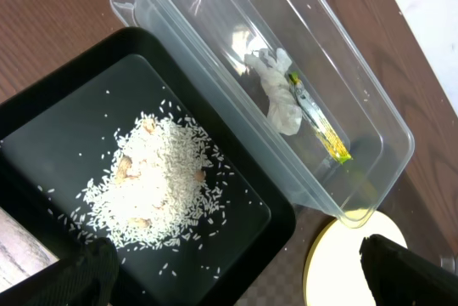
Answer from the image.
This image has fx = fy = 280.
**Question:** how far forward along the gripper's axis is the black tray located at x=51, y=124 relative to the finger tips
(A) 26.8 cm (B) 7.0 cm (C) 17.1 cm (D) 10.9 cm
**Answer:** C

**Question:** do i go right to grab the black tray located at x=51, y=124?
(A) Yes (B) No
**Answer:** B

